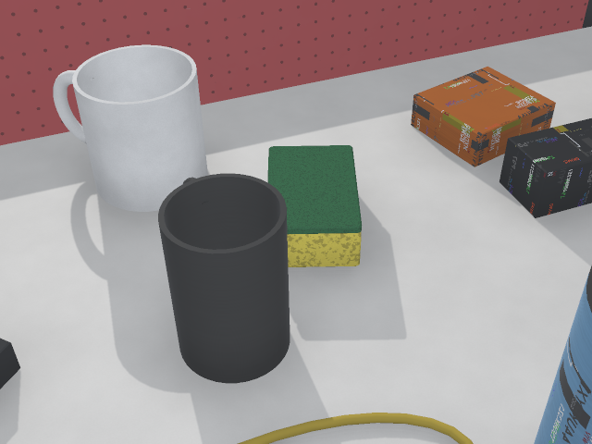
more remote of the box at x=480, y=114 and the mug at x=228, y=284	the box
range the sponge at x=318, y=203 to point x=251, y=305	12.3 centimetres
range point x=474, y=120 to the mug at x=228, y=284	28.7 centimetres
point x=26, y=388-the sponge at x=318, y=203 closer to camera	point x=26, y=388
